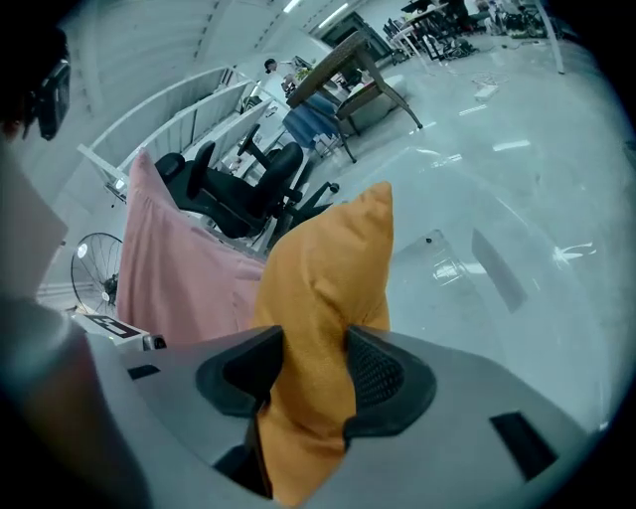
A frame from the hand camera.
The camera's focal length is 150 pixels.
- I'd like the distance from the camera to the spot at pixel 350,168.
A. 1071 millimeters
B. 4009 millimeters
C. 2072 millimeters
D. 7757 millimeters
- A
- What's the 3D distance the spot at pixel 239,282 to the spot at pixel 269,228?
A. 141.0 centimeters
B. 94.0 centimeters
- B
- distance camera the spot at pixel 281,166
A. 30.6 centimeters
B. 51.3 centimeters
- B
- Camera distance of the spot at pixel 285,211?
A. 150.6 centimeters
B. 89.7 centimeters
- B
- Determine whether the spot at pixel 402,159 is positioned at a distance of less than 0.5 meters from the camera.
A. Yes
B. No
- A
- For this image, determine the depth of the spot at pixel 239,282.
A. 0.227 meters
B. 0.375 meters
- B
